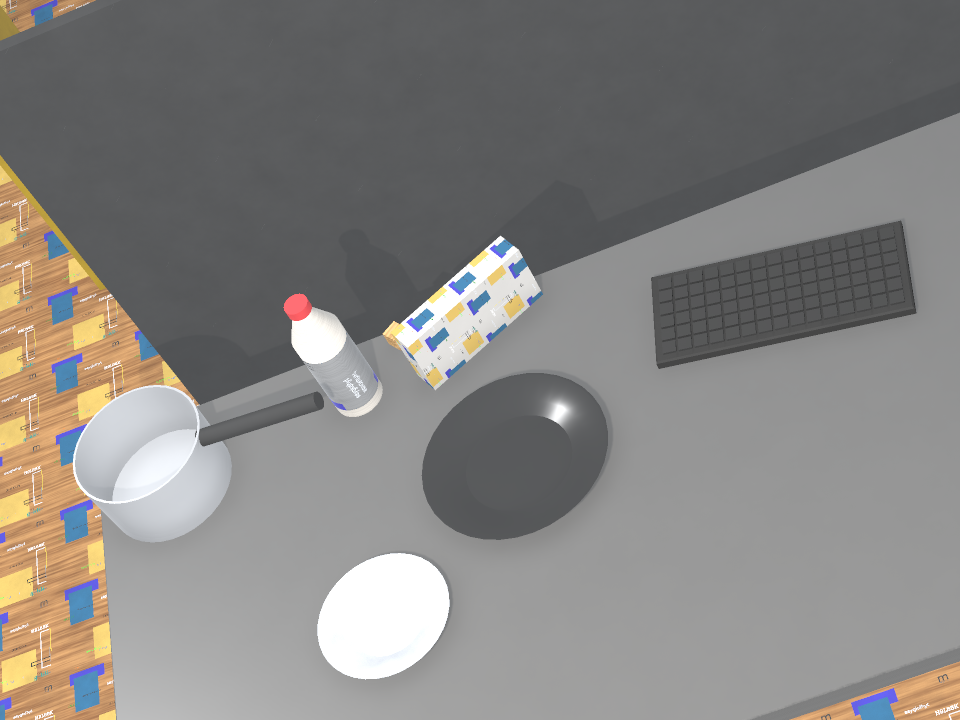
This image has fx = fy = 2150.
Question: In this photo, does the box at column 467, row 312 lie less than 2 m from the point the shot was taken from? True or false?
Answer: False

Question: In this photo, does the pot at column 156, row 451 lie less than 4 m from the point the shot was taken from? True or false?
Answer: True

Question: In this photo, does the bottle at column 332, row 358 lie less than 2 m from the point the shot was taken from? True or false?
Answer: False

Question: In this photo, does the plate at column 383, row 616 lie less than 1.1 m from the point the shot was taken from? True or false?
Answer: False

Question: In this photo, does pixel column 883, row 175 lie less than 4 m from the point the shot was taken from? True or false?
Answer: True

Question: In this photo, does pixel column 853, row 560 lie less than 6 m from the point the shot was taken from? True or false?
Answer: True

